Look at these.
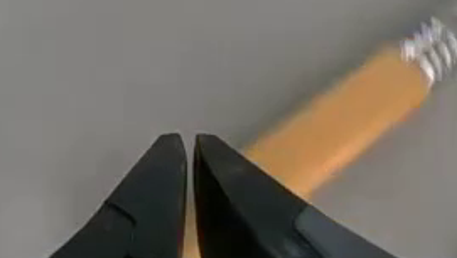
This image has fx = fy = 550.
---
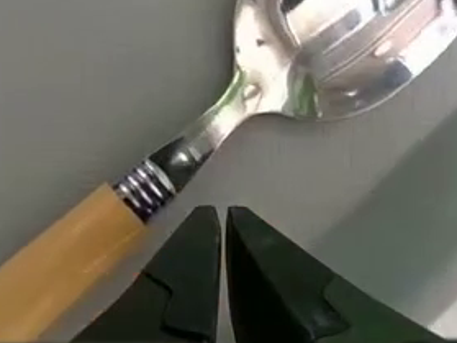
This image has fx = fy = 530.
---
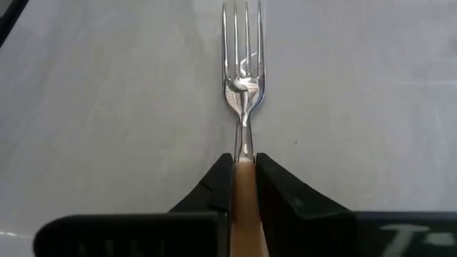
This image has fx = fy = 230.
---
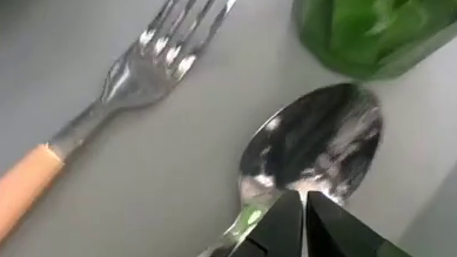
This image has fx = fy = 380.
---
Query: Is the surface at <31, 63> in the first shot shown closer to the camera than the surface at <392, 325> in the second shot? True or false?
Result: false
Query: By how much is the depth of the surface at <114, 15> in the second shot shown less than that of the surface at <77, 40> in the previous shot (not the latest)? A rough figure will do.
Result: 4 cm
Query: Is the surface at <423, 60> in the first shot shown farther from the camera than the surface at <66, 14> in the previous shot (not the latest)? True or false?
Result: false
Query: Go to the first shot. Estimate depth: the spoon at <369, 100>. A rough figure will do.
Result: about 12 cm
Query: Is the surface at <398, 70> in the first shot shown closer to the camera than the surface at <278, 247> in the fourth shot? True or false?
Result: false
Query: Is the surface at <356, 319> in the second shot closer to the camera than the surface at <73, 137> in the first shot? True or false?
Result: true
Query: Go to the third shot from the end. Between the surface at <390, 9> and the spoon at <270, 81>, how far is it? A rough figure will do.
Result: about 3 cm
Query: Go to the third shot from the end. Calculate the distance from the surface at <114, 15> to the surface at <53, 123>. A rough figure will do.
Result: about 3 cm
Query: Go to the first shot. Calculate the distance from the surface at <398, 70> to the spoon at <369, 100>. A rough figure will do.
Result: about 1 cm
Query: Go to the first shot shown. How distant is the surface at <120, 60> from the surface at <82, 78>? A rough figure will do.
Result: about 1 cm
